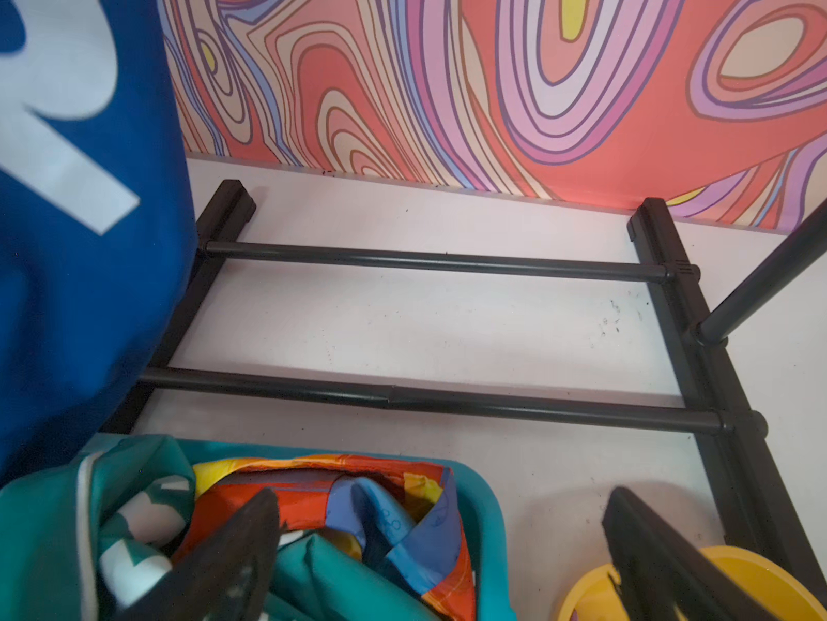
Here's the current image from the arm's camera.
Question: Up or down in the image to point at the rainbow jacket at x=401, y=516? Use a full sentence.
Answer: In the camera picture, the jaws need to travel toward the rainbow jacket at x=401, y=516 by going down.

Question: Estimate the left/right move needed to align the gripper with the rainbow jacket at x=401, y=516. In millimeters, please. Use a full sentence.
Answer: The off-center distance of the rainbow jacket at x=401, y=516 from the gripper centerline is 22 mm to the left.

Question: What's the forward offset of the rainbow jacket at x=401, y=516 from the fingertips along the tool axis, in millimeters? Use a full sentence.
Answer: The fingertips would come level with the rainbow jacket at x=401, y=516 after a forward move of 58 mm.

